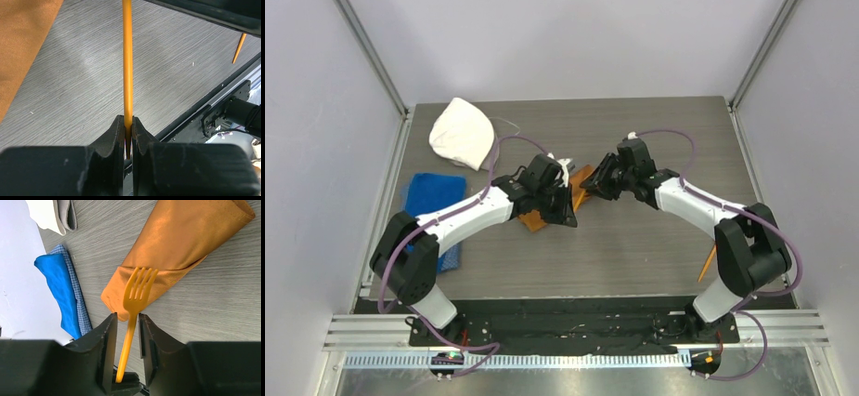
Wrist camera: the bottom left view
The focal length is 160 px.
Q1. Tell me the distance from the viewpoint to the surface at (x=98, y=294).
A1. 41.1 centimeters.

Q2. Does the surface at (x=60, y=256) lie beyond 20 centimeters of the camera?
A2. Yes.

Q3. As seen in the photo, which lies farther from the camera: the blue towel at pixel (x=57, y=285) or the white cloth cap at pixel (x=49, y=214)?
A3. The blue towel.

